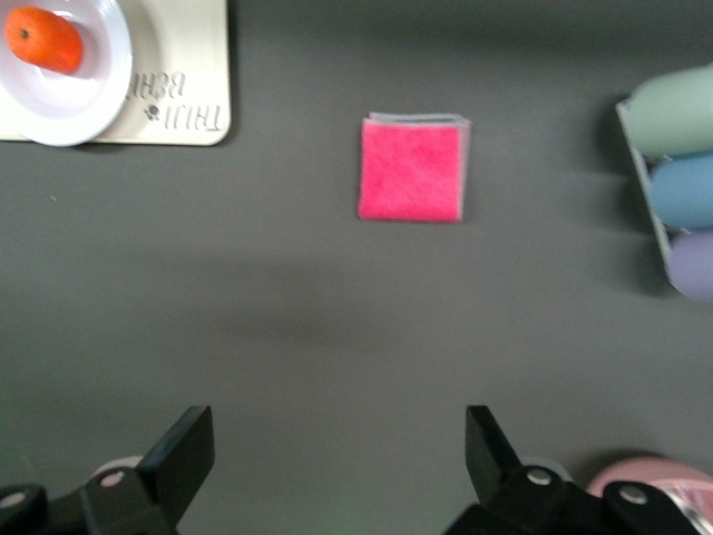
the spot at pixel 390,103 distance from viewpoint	50.1 cm
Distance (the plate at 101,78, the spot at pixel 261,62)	21.0 cm
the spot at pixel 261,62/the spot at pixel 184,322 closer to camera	The spot at pixel 261,62
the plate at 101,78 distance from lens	53.9 cm
